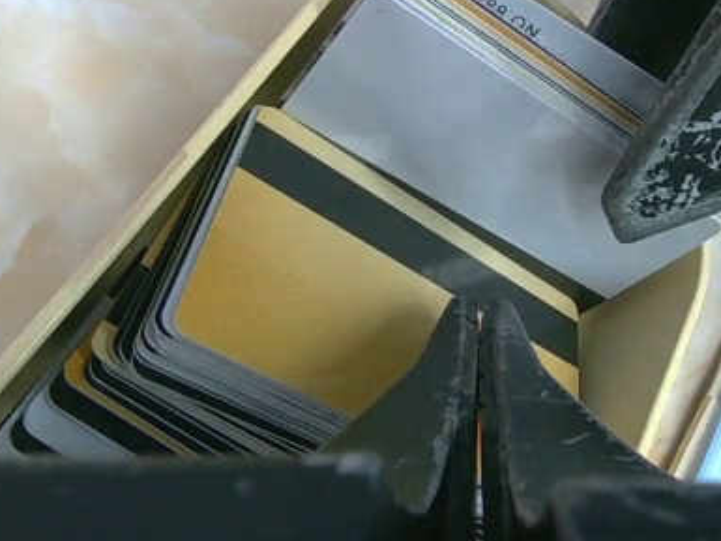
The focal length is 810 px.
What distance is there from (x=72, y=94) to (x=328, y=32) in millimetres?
53

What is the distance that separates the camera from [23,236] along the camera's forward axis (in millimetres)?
158

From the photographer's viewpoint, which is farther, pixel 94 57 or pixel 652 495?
pixel 94 57

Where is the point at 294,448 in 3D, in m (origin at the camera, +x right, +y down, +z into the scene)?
(-0.010, 0.028, 0.135)

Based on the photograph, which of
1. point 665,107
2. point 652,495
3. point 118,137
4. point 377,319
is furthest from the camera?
point 118,137

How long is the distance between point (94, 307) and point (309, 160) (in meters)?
0.044

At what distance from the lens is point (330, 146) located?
15.3 centimetres

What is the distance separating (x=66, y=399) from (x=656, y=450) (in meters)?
0.148

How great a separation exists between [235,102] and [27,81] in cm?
4.7

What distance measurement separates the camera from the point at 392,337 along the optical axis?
148 millimetres

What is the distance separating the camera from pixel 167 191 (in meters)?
0.139

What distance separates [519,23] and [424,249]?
4.6 cm

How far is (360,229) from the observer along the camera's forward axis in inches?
5.94

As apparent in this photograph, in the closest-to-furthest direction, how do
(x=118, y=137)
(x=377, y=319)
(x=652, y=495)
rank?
(x=652, y=495) < (x=377, y=319) < (x=118, y=137)

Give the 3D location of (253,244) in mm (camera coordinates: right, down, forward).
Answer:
(-17, -5, 140)

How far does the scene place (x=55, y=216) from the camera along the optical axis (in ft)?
0.528

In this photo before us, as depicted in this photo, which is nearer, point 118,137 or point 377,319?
point 377,319

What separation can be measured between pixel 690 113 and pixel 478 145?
0.134 feet

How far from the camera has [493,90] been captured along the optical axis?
0.142 meters

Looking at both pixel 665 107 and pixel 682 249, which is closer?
pixel 665 107

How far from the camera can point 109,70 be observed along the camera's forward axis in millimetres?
171

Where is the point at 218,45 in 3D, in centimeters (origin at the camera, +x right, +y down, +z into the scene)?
(-3.1, -5.0, 18.1)

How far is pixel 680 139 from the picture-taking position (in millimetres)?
125
